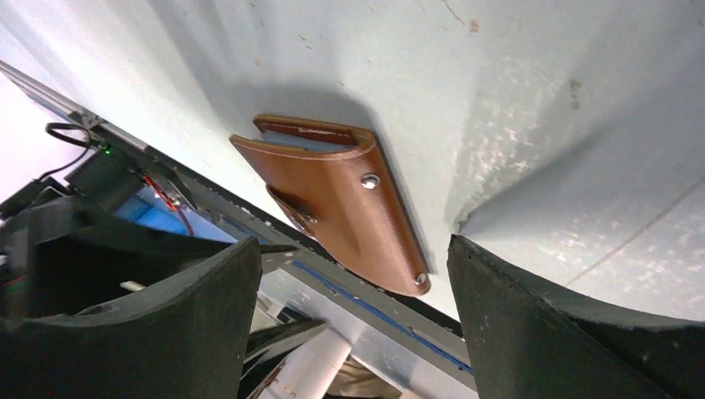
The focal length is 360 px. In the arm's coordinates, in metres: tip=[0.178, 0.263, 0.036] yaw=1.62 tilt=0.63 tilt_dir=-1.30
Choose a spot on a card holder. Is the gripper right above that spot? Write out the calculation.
Card holder: at (331, 189)
Going straight down, the gripper lands at: (369, 222)
Error right in the image ≈ -0.017 m
Error up in the image ≈ 0.014 m
Image right, in the arm's axes = (cos(yaw), sin(yaw)) = (cos(1.62), sin(1.62)) = (-0.049, 0.999)
Image up, in the arm's axes = (-sin(yaw), cos(yaw)) = (-0.999, -0.049)
Move = error right · image right + error up · image up = -0.017 · (-0.049, 0.999) + 0.014 · (-0.999, -0.049) = (-0.013, -0.018) m
New position = tip + move = (0.178, 0.263) + (-0.013, -0.018) = (0.165, 0.245) m
Distance to move = √((-0.013)² + (-0.018)²) = 0.022 m
Lined up (within 0.02 m)? 0.022 ≥ 0.02, so no
